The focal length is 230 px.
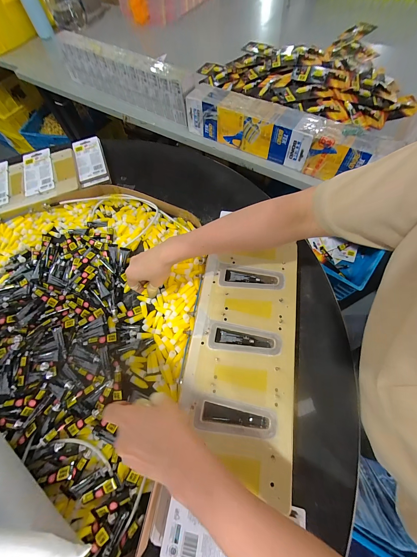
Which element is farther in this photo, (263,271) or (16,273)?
(16,273)

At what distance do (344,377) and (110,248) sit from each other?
1.598ft

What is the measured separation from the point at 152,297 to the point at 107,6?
1.737 metres

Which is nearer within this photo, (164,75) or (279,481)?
(279,481)

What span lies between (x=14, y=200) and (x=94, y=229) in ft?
0.754

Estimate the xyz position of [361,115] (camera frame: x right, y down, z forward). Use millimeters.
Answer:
(441, -471, 662)

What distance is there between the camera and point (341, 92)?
0.685m

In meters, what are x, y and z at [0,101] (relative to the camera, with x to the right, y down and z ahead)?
(-1.447, -1.227, 1.571)

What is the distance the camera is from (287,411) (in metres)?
0.323

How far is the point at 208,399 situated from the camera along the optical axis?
337 mm

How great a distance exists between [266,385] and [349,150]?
50.0 cm

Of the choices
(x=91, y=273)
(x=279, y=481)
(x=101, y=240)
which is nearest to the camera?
(x=279, y=481)

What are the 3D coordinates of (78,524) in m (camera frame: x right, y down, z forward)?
(-0.178, 0.335, 0.311)

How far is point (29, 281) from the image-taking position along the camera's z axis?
1.516ft

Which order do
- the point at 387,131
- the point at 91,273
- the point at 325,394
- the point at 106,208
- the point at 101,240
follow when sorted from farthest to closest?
the point at 387,131, the point at 106,208, the point at 101,240, the point at 91,273, the point at 325,394

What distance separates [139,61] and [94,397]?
834 millimetres

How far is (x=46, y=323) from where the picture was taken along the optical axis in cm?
41.2

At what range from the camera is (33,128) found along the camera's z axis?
1.579 m

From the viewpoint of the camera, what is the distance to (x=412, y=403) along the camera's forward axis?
19.4 cm

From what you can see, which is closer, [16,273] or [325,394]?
[325,394]

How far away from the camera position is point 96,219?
0.544 metres

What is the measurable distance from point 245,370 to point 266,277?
16.3 cm

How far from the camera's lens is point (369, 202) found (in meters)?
0.236
